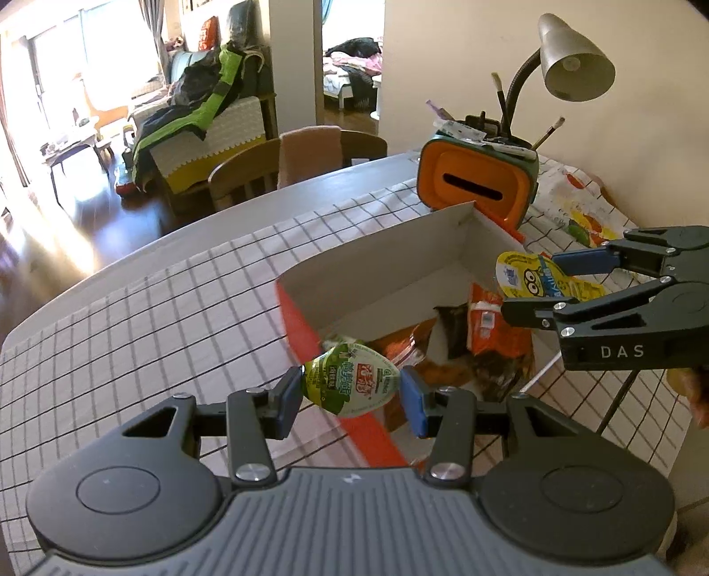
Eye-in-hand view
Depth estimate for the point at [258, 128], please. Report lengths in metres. About 1.76m
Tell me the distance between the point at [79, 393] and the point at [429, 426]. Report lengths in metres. About 0.46m
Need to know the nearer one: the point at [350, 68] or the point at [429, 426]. The point at [429, 426]
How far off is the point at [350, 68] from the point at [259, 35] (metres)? About 1.57m
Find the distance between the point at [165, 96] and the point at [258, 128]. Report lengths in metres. About 1.50m
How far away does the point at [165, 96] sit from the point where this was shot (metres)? About 2.29m
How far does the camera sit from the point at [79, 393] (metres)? About 0.32m
